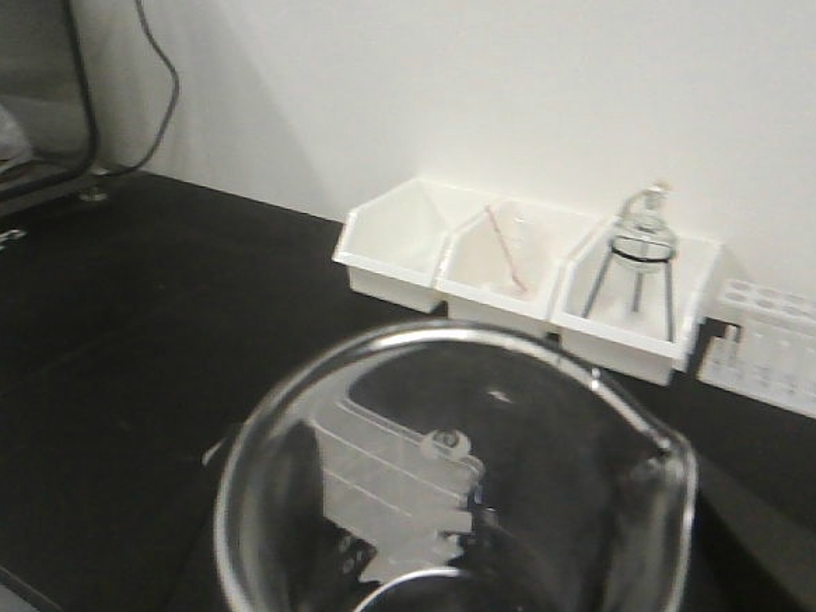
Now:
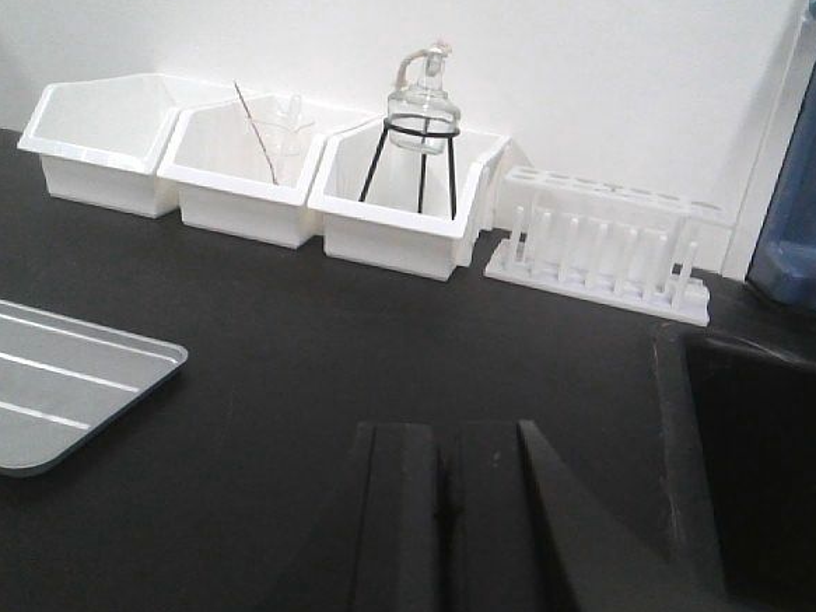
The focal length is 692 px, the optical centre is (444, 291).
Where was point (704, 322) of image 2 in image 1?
out of view
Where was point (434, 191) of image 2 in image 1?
[651, 288]
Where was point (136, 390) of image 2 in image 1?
[460, 497]
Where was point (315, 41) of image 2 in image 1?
[551, 158]
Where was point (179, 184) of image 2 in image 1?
[450, 295]
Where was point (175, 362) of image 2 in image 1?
[479, 472]
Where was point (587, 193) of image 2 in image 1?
[797, 318]
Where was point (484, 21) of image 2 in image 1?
[704, 147]
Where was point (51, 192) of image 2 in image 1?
[352, 288]
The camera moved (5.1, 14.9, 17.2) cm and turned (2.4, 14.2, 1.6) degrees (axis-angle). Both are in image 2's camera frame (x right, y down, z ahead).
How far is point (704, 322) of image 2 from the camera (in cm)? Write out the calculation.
In image 1: out of view, so can't triangulate
Depth by eye ≈ 64.1 cm
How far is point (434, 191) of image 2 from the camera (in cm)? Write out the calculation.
In image 1: (651, 288)
Lens distortion: small
Corrected for the turn = (651, 288) rotated by (-2.4, -14.2, -1.6) degrees = (474, 313)
Parallax in y = 313 - 191 = 122 px
Pixels from centre = 313 - 291 = 22 px
Depth = (focal length × move down - pixels from centre × move ahead) / parallax = (692 × 14.9 - 22 × 17.2) / 122 = (10310.8 - 378.4) / 122 = 9932.4 / 122 = 81.4 cm
